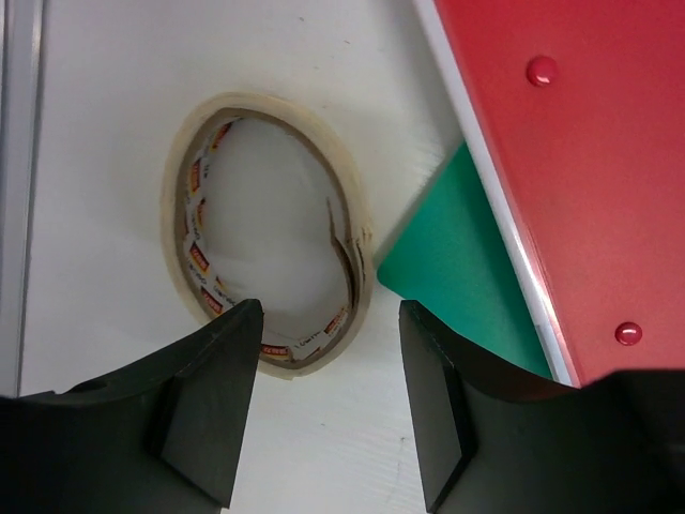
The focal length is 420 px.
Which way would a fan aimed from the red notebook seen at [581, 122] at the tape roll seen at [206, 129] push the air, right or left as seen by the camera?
left
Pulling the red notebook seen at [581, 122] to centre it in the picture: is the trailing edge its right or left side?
right
